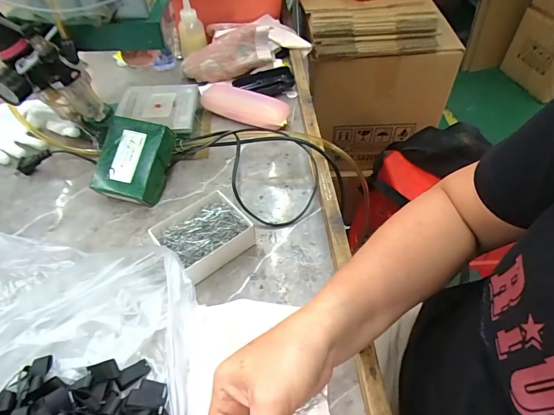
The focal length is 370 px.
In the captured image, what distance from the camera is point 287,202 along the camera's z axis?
50.6cm

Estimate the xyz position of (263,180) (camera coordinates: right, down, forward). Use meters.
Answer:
(-0.020, -0.039, 0.535)

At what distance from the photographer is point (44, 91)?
0.475 metres

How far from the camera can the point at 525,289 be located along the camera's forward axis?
0.235 metres

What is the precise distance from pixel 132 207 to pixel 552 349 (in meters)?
0.471

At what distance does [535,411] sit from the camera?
215mm

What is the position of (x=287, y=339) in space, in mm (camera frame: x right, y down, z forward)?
(7, 89, 246)

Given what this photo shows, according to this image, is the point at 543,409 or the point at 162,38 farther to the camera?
the point at 162,38

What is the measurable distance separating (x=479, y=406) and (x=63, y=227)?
0.497 meters

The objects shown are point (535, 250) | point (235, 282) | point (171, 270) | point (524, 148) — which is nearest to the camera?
point (535, 250)

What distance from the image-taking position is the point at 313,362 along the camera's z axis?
0.235 metres

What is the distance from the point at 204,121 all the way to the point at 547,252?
517 mm

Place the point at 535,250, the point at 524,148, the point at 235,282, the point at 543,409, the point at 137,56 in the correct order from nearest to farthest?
the point at 543,409
the point at 535,250
the point at 524,148
the point at 235,282
the point at 137,56

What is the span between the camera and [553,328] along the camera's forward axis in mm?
211

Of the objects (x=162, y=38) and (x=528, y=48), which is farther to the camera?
(x=528, y=48)

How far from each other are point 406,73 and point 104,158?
0.616 meters

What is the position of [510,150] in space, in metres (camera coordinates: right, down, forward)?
(0.181, -0.044, 0.282)

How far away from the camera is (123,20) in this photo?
1.446 ft

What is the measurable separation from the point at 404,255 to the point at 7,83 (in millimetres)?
475

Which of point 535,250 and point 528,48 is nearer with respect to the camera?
point 535,250

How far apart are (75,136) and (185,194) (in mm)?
205

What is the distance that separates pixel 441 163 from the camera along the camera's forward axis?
0.723 m

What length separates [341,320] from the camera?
0.864ft
